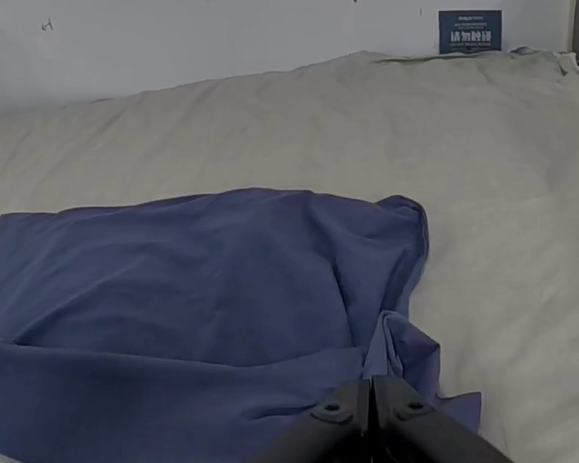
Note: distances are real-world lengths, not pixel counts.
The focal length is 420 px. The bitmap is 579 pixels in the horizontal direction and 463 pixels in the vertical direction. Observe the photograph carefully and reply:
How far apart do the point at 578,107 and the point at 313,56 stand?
72.8 cm

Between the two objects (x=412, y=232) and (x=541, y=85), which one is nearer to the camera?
(x=412, y=232)

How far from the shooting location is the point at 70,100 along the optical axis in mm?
1259

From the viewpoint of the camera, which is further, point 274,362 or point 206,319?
point 206,319

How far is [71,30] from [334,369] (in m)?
1.313

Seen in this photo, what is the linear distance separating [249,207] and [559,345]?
33.2 centimetres

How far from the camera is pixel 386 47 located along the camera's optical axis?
1.030 metres

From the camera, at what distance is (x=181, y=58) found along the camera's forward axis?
3.712ft

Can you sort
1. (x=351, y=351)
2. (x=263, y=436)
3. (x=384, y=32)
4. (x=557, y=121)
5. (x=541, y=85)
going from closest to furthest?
(x=263, y=436) < (x=351, y=351) < (x=557, y=121) < (x=541, y=85) < (x=384, y=32)

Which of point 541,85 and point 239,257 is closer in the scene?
point 239,257

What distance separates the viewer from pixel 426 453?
6.9cm

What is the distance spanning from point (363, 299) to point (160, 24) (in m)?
1.074

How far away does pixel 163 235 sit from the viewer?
48.2 cm

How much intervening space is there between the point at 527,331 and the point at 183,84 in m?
1.142

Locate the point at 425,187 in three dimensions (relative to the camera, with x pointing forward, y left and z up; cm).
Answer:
(46.9, -15.9, 5.1)

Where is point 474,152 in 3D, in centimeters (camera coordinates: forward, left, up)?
(50.5, -24.2, 10.3)

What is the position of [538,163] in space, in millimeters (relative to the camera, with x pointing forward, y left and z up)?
(453, -309, 83)

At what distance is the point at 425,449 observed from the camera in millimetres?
70

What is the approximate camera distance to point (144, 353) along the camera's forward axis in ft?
1.188

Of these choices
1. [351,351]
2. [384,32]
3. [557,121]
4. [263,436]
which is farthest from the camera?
[384,32]

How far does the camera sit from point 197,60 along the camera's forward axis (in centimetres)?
112.8

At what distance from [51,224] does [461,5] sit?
3.449 feet

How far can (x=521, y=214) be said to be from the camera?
15.52 inches
